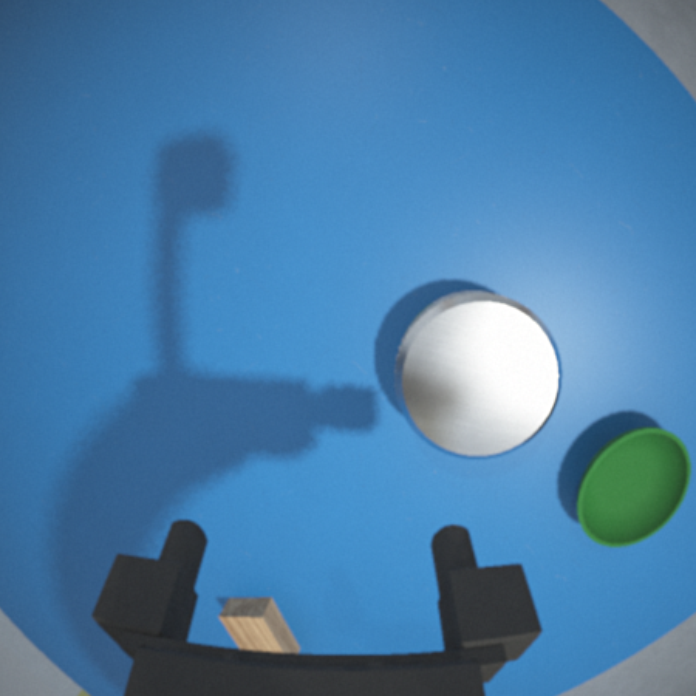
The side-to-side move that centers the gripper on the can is 7.1 centimeters right.
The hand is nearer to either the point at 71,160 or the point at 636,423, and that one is the point at 636,423.
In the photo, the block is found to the left of the gripper.
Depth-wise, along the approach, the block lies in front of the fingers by 5.8 centimeters.
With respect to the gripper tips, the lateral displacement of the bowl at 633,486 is 19.8 centimeters right.
